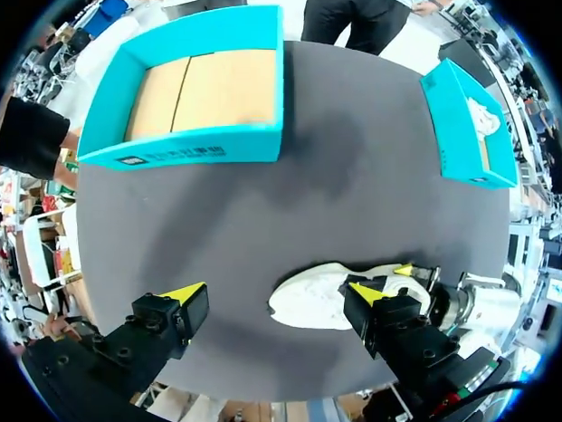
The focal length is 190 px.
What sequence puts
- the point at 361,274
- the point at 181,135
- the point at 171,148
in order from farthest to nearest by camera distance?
the point at 361,274
the point at 171,148
the point at 181,135

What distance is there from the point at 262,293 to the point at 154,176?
31.9 cm

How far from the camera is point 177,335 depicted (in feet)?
0.216

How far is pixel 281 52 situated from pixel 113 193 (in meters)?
0.445

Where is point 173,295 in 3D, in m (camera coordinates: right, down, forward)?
(-0.059, 0.046, 0.085)

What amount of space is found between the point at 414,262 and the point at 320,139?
339mm

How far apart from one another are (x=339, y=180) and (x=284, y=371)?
1.479 ft

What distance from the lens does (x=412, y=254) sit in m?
0.347

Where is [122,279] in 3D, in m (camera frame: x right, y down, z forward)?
(-0.382, 0.164, 0.322)

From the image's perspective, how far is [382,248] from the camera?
34.3cm

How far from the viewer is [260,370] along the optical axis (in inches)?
13.26

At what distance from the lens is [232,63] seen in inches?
12.64

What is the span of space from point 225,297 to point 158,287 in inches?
6.12

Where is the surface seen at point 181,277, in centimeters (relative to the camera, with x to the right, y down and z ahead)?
(-19.8, 13.2, 32.8)

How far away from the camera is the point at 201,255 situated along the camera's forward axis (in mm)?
330

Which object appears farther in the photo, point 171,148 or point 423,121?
point 423,121

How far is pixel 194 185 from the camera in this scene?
328mm

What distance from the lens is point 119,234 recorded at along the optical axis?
12.65 inches

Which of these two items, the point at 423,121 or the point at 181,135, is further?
the point at 423,121

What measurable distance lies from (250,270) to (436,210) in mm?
445

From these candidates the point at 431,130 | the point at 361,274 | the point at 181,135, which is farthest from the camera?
the point at 431,130

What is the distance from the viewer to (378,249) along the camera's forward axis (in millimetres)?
343
